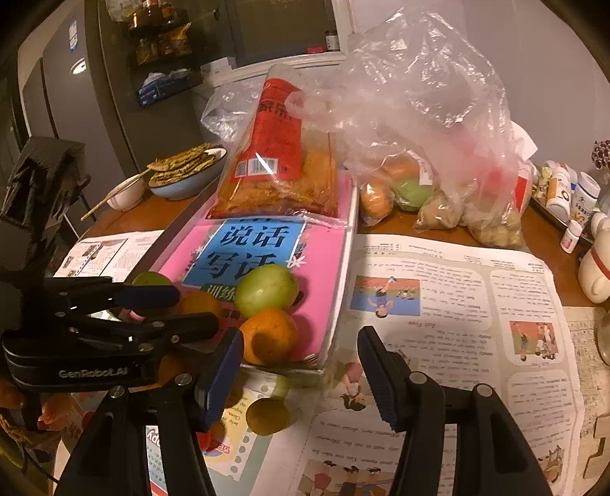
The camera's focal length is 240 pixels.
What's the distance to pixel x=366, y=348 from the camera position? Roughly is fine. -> Roughly 10cm.
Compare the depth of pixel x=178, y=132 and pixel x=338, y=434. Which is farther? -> Pixel x=178, y=132, it's more distant.
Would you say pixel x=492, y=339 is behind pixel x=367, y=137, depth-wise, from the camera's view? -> no
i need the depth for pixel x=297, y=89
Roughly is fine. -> Roughly 30cm.
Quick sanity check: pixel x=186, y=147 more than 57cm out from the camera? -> yes
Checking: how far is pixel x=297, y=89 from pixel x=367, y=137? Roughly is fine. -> I'd say 15cm.
